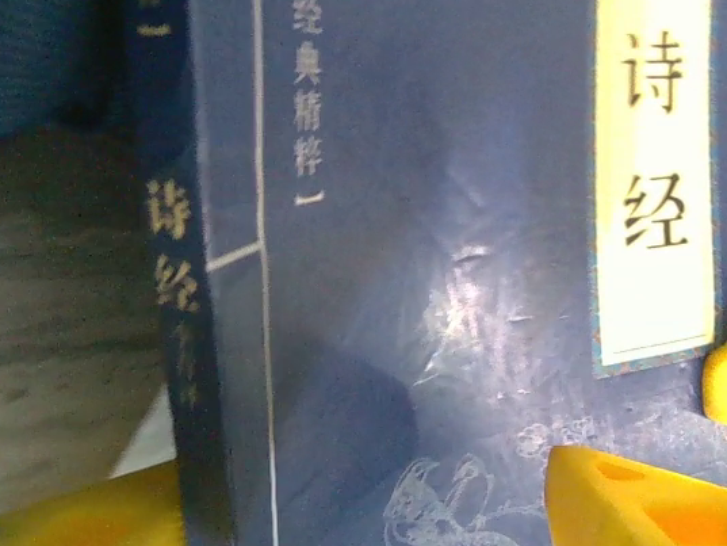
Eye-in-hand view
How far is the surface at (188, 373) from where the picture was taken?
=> 6.4 cm or so.
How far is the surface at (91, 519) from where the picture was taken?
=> 7.0 cm or so.
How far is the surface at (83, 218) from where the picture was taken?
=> 9.2 cm or so.
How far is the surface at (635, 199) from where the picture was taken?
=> 10.4 cm or so.
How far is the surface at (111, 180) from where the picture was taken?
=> 9.6 cm or so.
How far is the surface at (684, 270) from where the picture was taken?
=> 11.0 cm or so.
